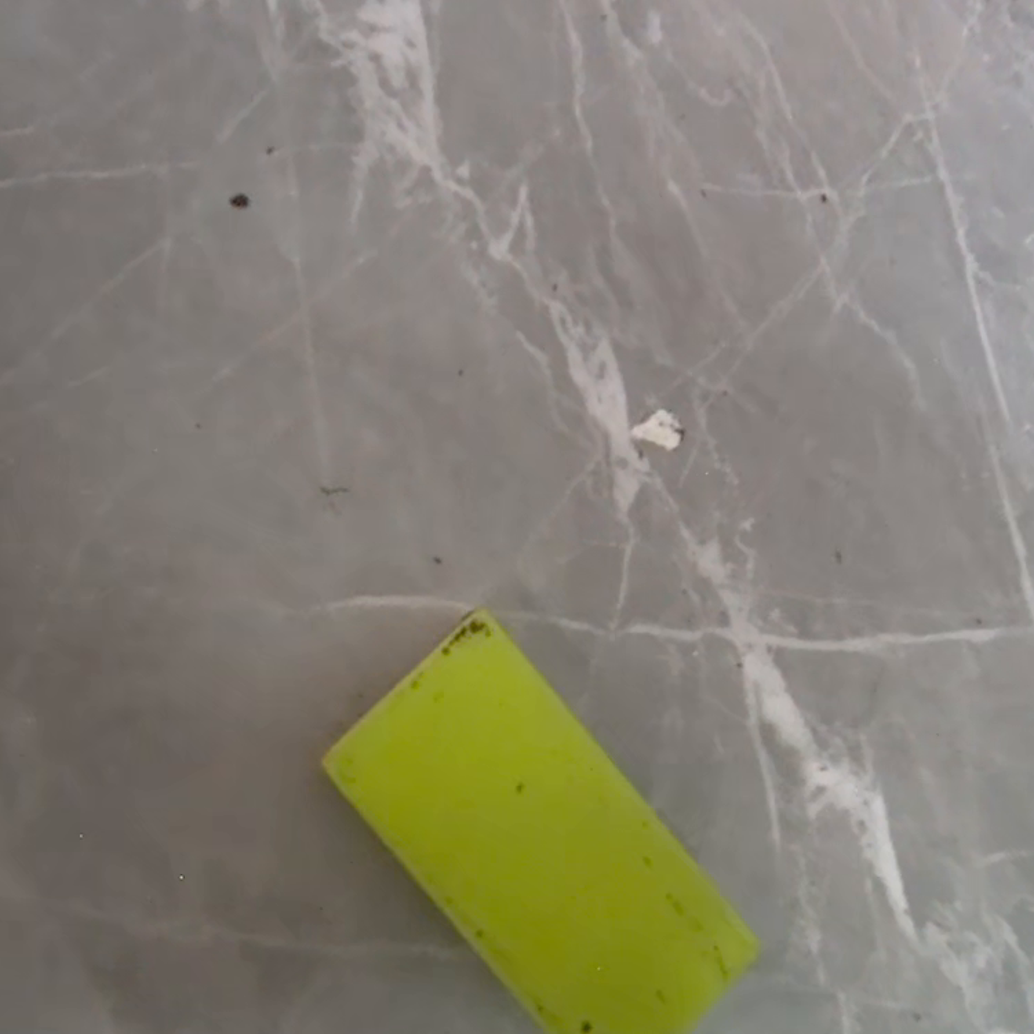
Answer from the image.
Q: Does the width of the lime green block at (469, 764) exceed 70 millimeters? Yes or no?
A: no
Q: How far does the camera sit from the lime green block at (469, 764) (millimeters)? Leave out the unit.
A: 126
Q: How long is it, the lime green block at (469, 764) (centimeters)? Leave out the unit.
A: 6.0
